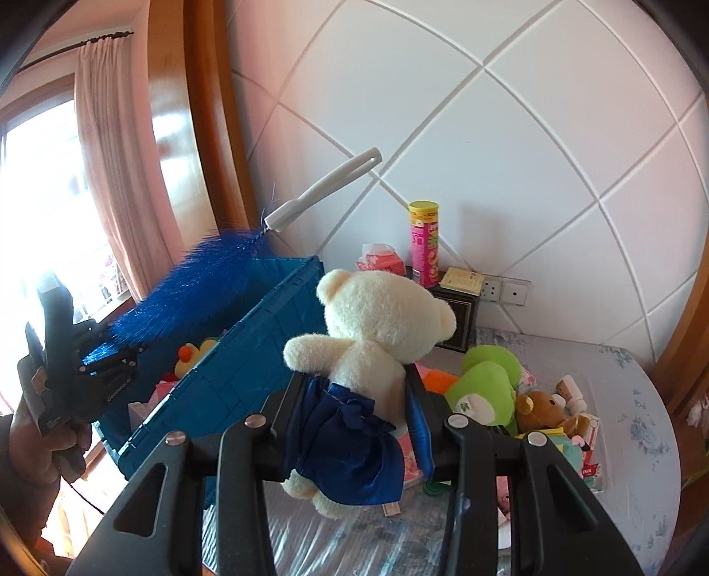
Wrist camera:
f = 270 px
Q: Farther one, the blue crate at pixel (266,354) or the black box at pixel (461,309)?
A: Of the blue crate at pixel (266,354) and the black box at pixel (461,309), the more distant from the viewpoint is the black box.
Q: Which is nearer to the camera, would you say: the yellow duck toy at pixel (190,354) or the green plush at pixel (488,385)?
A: Depth-wise, of the yellow duck toy at pixel (190,354) and the green plush at pixel (488,385), the nearer is the green plush.
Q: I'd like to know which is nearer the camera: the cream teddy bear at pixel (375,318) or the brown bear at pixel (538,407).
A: Between the brown bear at pixel (538,407) and the cream teddy bear at pixel (375,318), the nearer to the camera turns out to be the cream teddy bear.
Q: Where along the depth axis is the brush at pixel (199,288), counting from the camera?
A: Judging by eye, the brush at pixel (199,288) is 17.9 cm from the camera.
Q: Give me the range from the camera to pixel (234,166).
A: The z-distance from the camera to pixel (234,166) is 72.9 cm.
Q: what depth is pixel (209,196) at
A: The range from the camera to pixel (209,196) is 78.7 cm.
